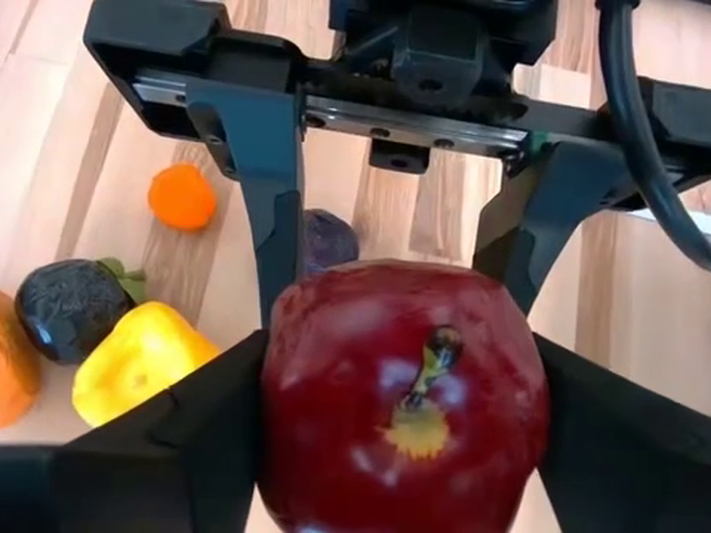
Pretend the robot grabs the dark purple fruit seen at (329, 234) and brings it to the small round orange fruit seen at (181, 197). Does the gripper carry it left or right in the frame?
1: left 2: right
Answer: 1
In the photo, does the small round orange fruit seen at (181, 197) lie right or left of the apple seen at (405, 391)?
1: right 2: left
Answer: 2
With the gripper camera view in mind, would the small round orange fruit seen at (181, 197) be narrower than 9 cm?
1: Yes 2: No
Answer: 1
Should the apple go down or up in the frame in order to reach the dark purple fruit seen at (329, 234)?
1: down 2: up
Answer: 2
